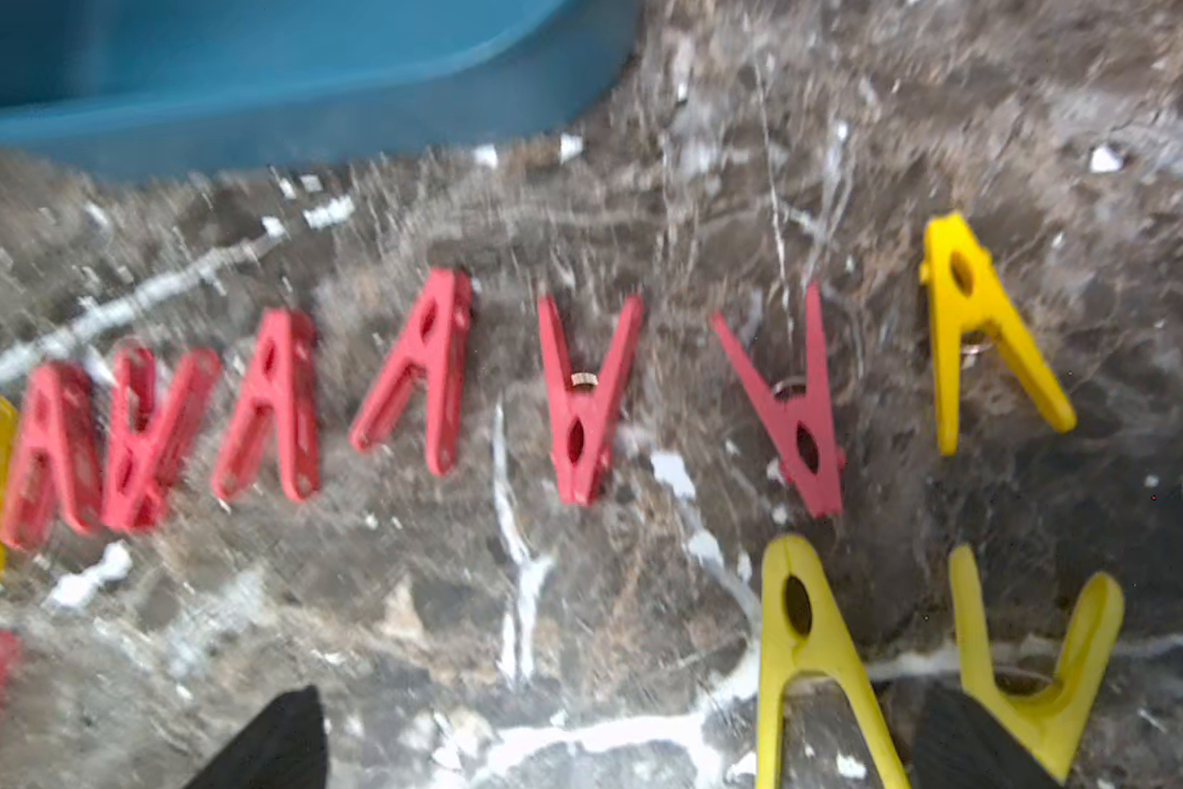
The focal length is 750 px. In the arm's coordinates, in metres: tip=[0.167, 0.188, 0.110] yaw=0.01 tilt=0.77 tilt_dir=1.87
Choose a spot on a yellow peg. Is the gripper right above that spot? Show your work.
Yellow peg: pixel (1044, 718)
Spot straight below the gripper: (731, 609)
Error right in the image ≈ 0.069 m
Error up in the image ≈ -0.017 m
Image right, in the arm's axes = (cos(yaw), sin(yaw)) = (cos(0.01), sin(0.01)) = (1.000, 0.010)
Image up, in the arm's axes = (-sin(yaw), cos(yaw)) = (-0.010, 1.000)
Move = error right × image right + error up × image up = 0.069 × (1.000, 0.010) + (-0.017) × (-0.010, 1.000) = (0.069, -0.016) m
Goal = tip + move = (0.167, 0.188) + (0.069, -0.016) = (0.236, 0.172) m
Length of the move = √(0.069² + (-0.016)²) = 0.071 m
Lined up (within 0.02 m)? 0.071 ≥ 0.02, so no
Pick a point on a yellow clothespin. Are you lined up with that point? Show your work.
Yellow clothespin: pixel (809, 644)
Spot straight below the gripper: (731, 609)
Error right in the image ≈ 0.020 m
Error up in the image ≈ -0.005 m
Image right, in the arm's axes = (cos(yaw), sin(yaw)) = (cos(0.01), sin(0.01)) = (1.000, 0.010)
Image up, in the arm's axes = (-sin(yaw), cos(yaw)) = (-0.010, 1.000)
Move = error right × image right + error up × image up = 0.020 × (1.000, 0.010) + (-0.005) × (-0.010, 1.000) = (0.020, -0.005) m
Goal = tip + move = (0.167, 0.188) + (0.020, -0.005) = (0.187, 0.183) m
Length of the move = √(0.020² + (-0.005)²) = 0.021 m
Lined up (within 0.02 m)? 0.021 ≥ 0.02, so no
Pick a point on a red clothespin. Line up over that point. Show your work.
Red clothespin: pixel (801, 419)
Spot straight below the gripper: (731, 609)
Error right in the image ≈ 0.021 m
Error up in the image ≈ 0.044 m
Image right, in the arm's axes = (cos(yaw), sin(yaw)) = (cos(0.01), sin(0.01)) = (1.000, 0.010)
Image up, in the arm's axes = (-sin(yaw), cos(yaw)) = (-0.010, 1.000)
Move = error right × image right + error up × image up = 0.021 × (1.000, 0.010) + 0.044 × (-0.010, 1.000) = (0.021, 0.044) m
Goal = tip + move = (0.167, 0.188) + (0.021, 0.044) = (0.188, 0.232) m
Length of the move = √(0.021² + 0.044²) = 0.049 m
Lined up to begin with (within 0.02 m)? 0.049 ≥ 0.02, so no
